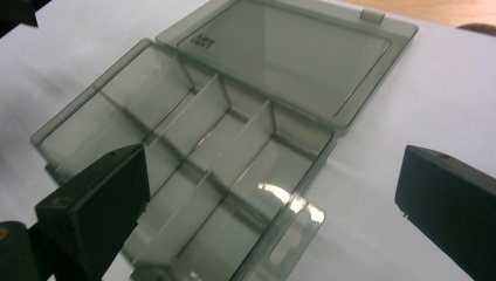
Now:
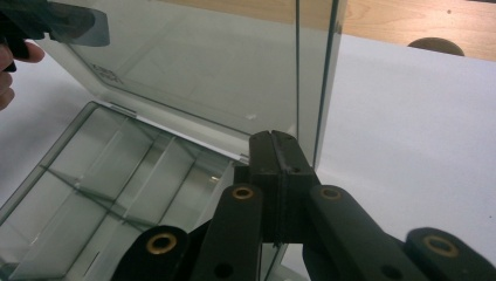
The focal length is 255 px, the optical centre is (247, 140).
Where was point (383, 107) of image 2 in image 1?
[415, 79]
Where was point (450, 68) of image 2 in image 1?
out of view
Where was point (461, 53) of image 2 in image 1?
out of view
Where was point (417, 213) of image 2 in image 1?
hidden
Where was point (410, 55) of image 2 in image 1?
[452, 35]
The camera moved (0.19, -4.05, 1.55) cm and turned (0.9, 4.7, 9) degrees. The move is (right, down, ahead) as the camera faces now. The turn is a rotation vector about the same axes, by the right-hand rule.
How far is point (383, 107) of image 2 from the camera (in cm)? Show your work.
In image 1: (415, 79)
Lens distortion: small
Corrected for the turn = (415, 79) rotated by (-0.9, -4.7, -9) degrees = (375, 63)
Parallax in y = 63 − 107 = -44 px
Pixels from centre = 63 − 140 = -77 px
Depth = (focal length × move down − pixels from centre × move ahead) / parallax = (255 × (-4.05) − (-77) × 1.55) / (-44) = (-1032.75 − (-119.35)) / (-44) = -913.4 / (-44) = 20.8 cm
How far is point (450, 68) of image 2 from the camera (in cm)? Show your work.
In image 1: out of view, so can't triangulate
Depth by eye ≈ 21.1 cm
